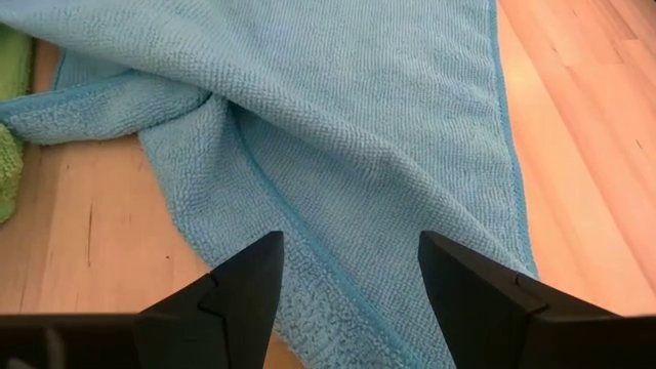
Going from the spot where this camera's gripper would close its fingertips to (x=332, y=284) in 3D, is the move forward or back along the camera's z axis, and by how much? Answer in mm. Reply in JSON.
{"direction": "forward", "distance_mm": 24}

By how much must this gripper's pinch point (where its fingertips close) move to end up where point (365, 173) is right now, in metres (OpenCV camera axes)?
(0.007, -0.024, 0.040)

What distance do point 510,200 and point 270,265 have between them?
12.8 centimetres

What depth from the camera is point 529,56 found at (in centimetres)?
20.5

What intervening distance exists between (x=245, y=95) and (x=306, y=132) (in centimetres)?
2.9

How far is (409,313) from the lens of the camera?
132 millimetres

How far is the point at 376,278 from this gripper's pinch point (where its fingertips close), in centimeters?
3.5

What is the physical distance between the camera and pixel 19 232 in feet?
0.41

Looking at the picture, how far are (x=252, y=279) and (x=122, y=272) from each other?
82 mm

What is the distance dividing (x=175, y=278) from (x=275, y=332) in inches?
1.70

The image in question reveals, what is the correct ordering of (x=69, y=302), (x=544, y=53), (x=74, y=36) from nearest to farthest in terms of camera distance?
1. (x=69, y=302)
2. (x=74, y=36)
3. (x=544, y=53)

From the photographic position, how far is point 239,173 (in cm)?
14.7

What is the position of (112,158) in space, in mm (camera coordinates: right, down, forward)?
(-92, -12, 143)

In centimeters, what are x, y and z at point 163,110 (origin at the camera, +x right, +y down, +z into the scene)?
(-7.1, -3.3, 14.5)

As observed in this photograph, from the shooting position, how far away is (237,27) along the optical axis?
18.0 cm

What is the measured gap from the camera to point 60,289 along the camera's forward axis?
4.74 inches

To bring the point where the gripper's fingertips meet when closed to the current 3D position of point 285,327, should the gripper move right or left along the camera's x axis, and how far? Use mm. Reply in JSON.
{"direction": "left", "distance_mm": 25}

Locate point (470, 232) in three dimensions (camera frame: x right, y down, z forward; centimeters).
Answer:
(6.4, 2.0, 14.5)

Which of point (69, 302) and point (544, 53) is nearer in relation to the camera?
point (69, 302)

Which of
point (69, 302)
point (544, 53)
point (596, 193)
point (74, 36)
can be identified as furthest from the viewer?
point (544, 53)

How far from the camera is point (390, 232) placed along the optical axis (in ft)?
0.47

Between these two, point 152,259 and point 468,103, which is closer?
point 152,259

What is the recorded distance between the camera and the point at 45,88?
0.15m

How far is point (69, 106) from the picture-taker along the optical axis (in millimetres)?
139

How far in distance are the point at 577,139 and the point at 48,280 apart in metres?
0.26

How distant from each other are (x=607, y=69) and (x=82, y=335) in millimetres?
285
